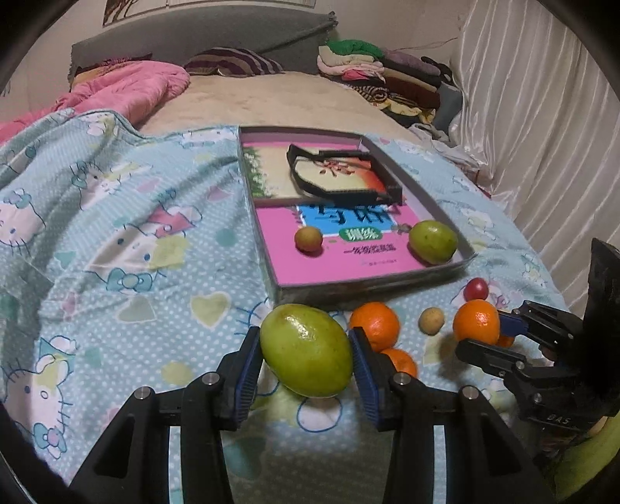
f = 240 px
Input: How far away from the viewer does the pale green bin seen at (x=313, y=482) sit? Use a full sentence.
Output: This photo doesn't show any pale green bin.
Input: At which pixel can you see a large green fruit, and how far away, in inches?
Output: (x=306, y=351), 3.8 inches
Input: Find a small tan fruit. Give the pixel, then the depth in inches.
Output: (x=432, y=320), 6.9 inches
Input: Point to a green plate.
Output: This image doesn't seem to have a green plate in it.
Input: Camera-to-spot at (x=298, y=384) range? Use a full sentence.
Output: In camera coordinates, the spot at (x=298, y=384) has a depth of 3.8 inches.
